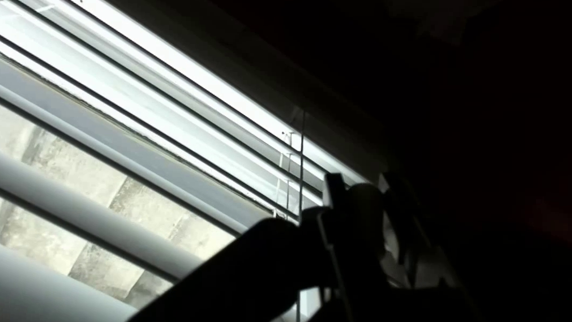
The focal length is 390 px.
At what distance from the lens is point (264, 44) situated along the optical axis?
0.88 meters

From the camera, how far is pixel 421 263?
12.4 cm

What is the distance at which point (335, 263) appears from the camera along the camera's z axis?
97mm

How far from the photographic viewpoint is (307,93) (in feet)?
2.86

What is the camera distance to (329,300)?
0.10 meters

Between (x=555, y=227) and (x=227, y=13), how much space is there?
725 millimetres

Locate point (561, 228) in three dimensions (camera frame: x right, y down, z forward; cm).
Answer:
(32.4, 8.0, 46.4)

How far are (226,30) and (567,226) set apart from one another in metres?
0.69

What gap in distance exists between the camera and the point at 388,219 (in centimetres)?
15.1

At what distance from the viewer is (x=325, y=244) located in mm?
110

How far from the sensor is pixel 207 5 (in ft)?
2.79

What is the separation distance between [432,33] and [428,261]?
0.83m

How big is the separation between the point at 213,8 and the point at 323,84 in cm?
29.7

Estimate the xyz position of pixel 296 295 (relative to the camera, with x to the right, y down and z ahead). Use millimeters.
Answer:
(3, 43, 125)
